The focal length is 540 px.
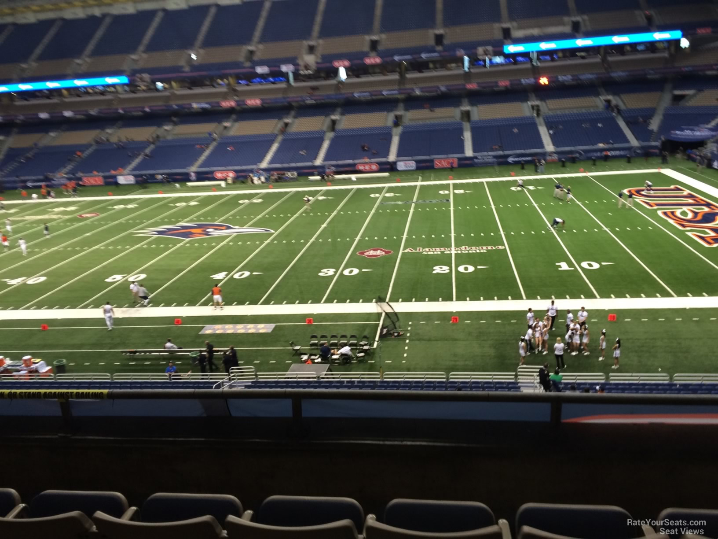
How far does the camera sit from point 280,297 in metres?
21.7

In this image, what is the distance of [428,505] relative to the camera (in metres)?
2.84

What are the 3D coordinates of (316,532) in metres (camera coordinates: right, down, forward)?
(-0.20, 1.23, 2.54)

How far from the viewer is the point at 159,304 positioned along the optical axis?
21906mm

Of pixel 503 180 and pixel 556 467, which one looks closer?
pixel 556 467

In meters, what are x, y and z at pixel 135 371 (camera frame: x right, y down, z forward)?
(-6.83, 3.13, 16.58)

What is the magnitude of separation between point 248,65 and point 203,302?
4765cm

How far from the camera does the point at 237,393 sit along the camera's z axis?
377 centimetres

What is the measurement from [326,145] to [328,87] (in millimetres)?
11064

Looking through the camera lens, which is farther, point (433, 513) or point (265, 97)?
point (265, 97)

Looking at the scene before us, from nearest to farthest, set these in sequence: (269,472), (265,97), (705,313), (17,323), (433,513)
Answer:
(433,513) → (269,472) → (705,313) → (17,323) → (265,97)

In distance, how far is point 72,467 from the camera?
3.79 meters

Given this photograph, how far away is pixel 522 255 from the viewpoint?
79.5 ft

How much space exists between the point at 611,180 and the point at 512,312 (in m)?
24.6

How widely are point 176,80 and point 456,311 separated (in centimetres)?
5654

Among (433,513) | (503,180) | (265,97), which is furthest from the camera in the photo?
(265,97)

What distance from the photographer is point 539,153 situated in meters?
47.5

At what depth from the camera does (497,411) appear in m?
3.60

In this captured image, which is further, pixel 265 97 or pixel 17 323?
pixel 265 97

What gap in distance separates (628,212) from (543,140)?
21.4 metres

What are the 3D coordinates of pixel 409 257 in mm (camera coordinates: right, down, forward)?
(2358, -561, 25141)

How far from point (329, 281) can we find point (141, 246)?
1313cm

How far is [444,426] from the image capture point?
11.8 feet
